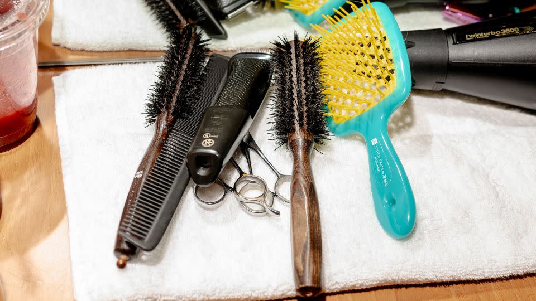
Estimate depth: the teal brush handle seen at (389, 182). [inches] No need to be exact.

~24 inches

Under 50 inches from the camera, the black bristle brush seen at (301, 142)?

yes

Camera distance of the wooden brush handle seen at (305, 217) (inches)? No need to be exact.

~23 inches

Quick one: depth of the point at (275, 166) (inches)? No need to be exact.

~25 inches

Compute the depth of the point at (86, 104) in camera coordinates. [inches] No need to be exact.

~27 inches

